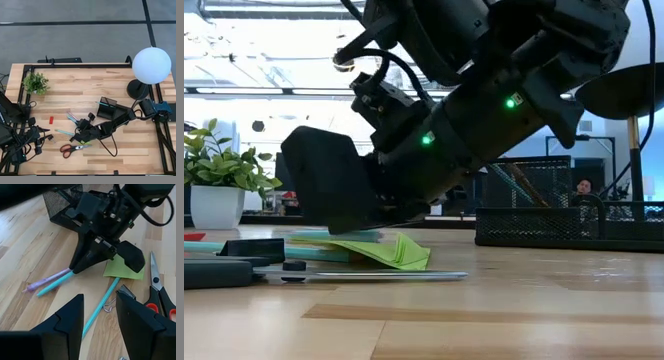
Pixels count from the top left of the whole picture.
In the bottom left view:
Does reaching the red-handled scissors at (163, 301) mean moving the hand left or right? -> Going by the photo, right.
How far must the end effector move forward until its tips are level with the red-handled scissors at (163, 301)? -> About 5.4 inches along the axis.
